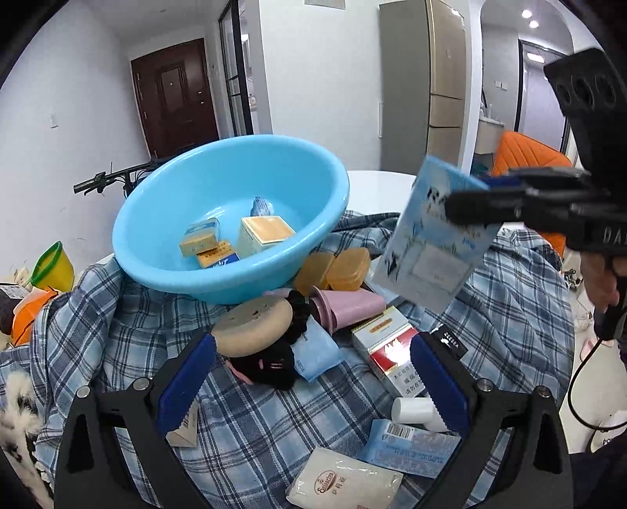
> What's the depth of pixel column 448, row 117 in this frame?
(1) 1912 mm (2) 1360 mm
(2) 1360 mm
> What's the distance to pixel column 344, row 387 from the camera position?
(1) 202 mm (2) 132 mm (3) 476 mm (4) 310 mm
(1) 202 mm
> Report the point-to-point distance between pixel column 447, row 141 and pixel column 242, row 224.
(1) 942 mm (2) 1937 mm
(2) 1937 mm
> i need the depth for pixel column 242, row 224
(1) 284 mm (2) 169 mm
(1) 284 mm
> I'd like the distance from the camera to pixel column 231, row 387.
(1) 419 mm (2) 208 mm (3) 295 mm (4) 594 mm
(2) 208 mm
> What is the depth value of pixel column 447, row 141?
(1) 1521 mm (2) 959 mm
(1) 1521 mm
